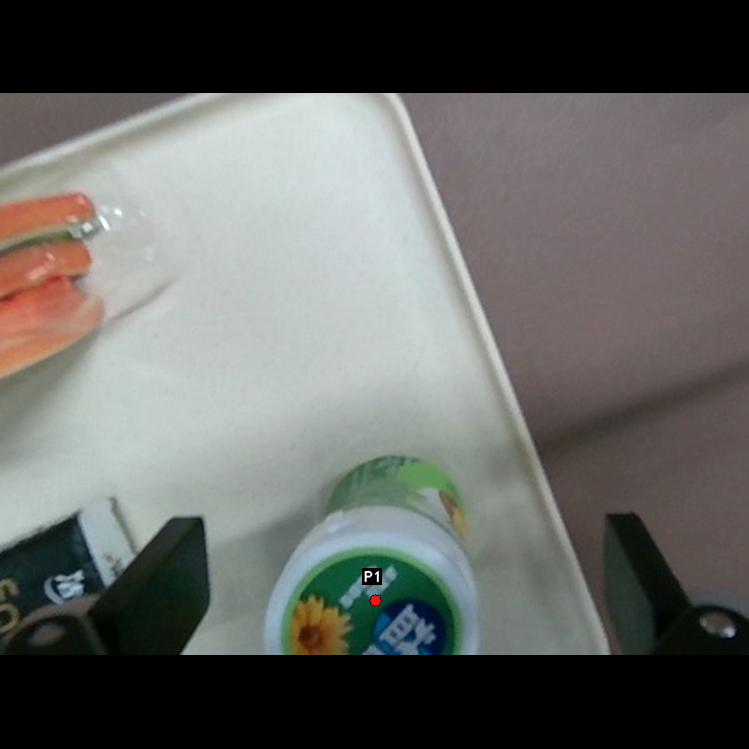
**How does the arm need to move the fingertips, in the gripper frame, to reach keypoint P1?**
Left by 1.0 centimeters, then down by 2.6 centimeters, then forward by 1.0 centimeters

